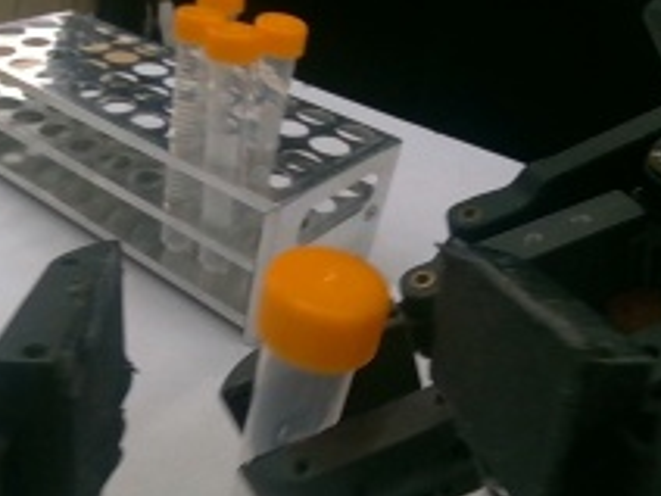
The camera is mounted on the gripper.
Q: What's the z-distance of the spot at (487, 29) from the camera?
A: 42.5 inches.
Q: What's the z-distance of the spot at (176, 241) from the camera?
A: 12.3 inches.
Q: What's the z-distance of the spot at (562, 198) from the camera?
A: 6.5 inches.
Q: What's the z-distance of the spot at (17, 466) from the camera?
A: 2.8 inches.
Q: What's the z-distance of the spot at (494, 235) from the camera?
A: 6.3 inches.
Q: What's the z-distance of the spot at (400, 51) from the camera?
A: 46.6 inches.
